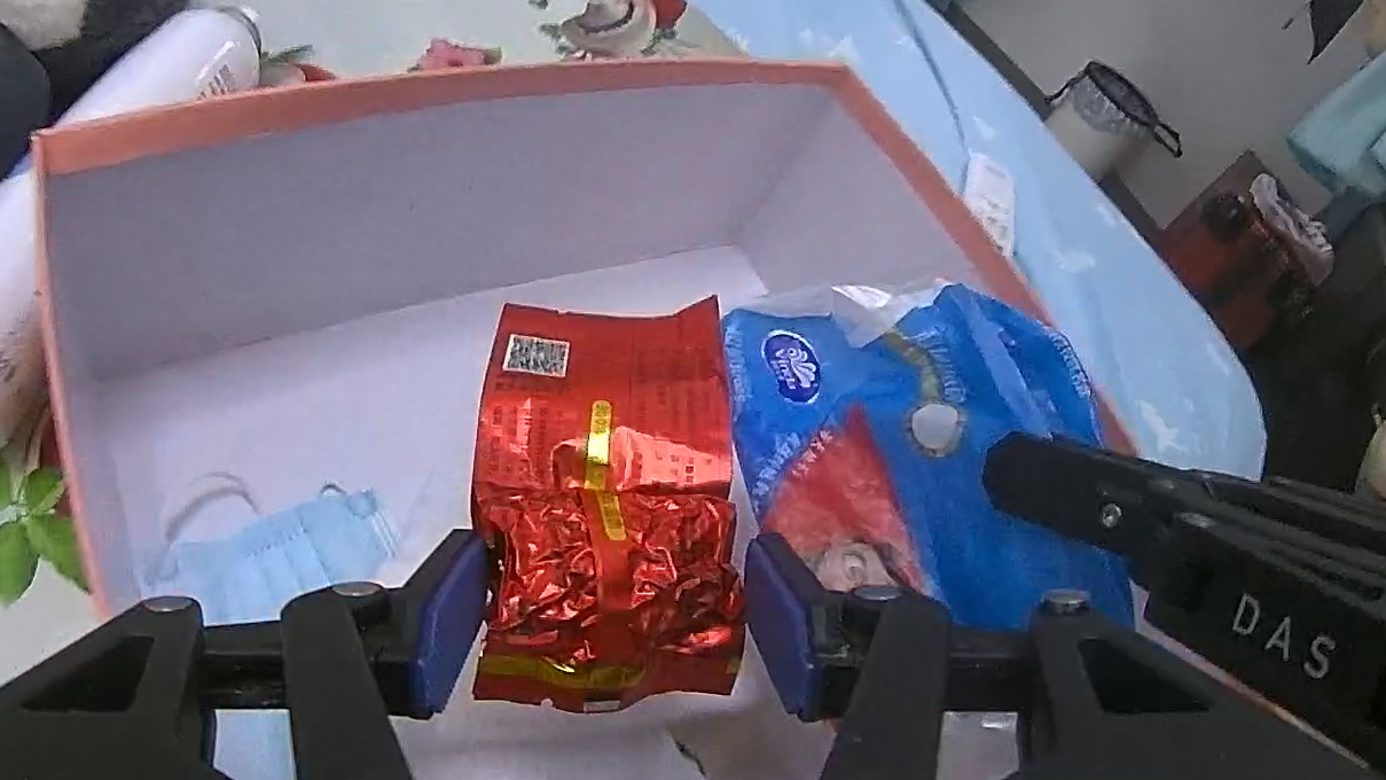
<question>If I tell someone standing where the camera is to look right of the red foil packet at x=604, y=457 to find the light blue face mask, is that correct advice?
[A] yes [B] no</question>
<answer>[B] no</answer>
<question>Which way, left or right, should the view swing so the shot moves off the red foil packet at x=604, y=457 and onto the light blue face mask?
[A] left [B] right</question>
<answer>[A] left</answer>
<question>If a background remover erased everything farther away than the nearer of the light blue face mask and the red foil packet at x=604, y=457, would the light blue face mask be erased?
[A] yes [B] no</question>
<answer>[A] yes</answer>
